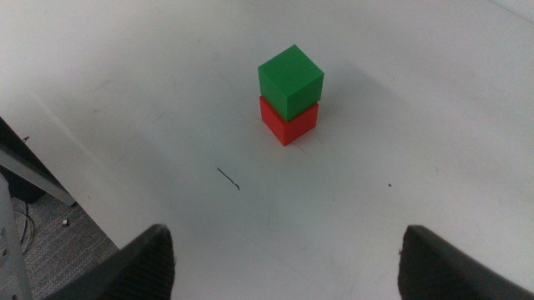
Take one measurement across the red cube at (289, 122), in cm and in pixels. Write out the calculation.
True size ≈ 6.4 cm
Edges: (263, 119), (314, 126)
Size in the image = √((314 - 263)² + (126 - 119)²) = 51 px
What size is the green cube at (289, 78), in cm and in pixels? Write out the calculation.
True size ≈ 6.5 cm
Edges: (274, 58), (309, 106)
Size in the image = √((309 - 274)² + (106 - 58)²) = 59 px
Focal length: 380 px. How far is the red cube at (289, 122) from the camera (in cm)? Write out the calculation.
Distance from the camera = focal length · true size / size in the image = 380 · 6.4 / 51 = 47.7 cm
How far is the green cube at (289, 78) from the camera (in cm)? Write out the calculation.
Distance from the camera = focal length · true size / size in the image = 380 · 6.5 / 59 = 41.9 cm
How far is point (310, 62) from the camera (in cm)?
39.0
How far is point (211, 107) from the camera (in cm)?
49.4
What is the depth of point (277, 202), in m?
0.432
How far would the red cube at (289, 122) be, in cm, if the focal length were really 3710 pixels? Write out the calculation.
Distance from the camera = focal length · true size / size in the image = 3710 · 6.4 / 51 = 465.6 cm
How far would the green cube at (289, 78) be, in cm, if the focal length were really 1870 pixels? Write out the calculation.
Distance from the camera = focal length · true size / size in the image = 1870 · 6.5 / 59 = 206.0 cm
